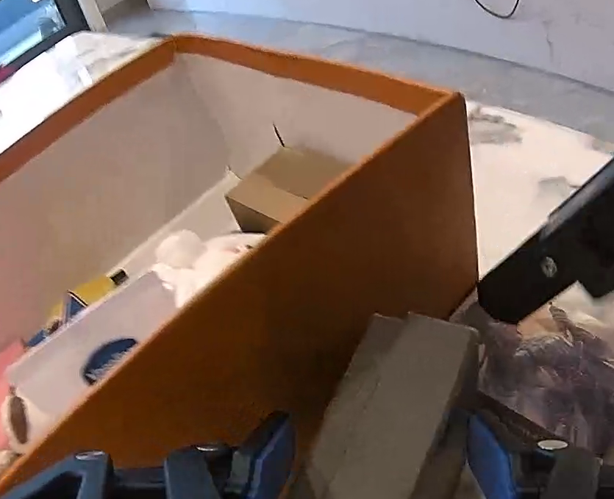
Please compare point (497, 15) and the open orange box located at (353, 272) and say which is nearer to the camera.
the open orange box located at (353, 272)

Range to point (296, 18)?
172.3 centimetres

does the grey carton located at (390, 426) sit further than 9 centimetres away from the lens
yep

